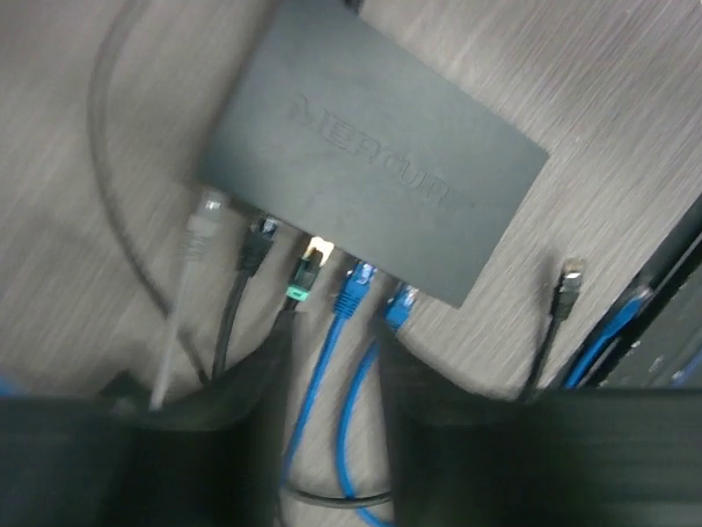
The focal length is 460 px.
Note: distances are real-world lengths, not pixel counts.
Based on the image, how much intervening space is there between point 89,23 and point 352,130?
0.125m

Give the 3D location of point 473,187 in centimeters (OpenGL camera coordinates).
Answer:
(6.4, 4.0, -24.1)

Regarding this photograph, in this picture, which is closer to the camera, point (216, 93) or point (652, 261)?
point (216, 93)

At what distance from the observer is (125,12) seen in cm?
19.9

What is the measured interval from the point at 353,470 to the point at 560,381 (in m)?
0.162

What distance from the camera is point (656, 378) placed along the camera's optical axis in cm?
35.2

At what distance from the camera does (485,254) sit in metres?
0.253

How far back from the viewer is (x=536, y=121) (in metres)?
0.268

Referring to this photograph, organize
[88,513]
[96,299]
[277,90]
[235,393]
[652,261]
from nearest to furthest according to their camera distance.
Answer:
[88,513] < [235,393] < [277,90] < [96,299] < [652,261]

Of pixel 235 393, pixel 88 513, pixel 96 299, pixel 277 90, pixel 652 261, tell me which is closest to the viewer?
pixel 88 513

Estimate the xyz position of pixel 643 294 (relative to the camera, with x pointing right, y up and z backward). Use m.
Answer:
(0.212, -0.023, -0.329)

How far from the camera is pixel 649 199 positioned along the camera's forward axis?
305 millimetres

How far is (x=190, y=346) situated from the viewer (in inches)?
9.75

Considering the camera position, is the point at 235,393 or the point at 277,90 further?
the point at 277,90

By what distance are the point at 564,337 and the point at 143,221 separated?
11.00 inches

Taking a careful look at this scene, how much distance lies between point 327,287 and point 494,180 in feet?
0.355

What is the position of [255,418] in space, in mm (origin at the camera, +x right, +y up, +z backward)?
(-14, -23, -68)

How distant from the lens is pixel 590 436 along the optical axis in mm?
33

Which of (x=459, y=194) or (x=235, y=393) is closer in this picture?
(x=235, y=393)

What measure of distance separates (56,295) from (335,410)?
0.169 metres

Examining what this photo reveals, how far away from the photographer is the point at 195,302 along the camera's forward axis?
0.242 metres

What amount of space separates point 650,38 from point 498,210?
14.7 cm

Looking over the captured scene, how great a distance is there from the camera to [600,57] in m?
0.268
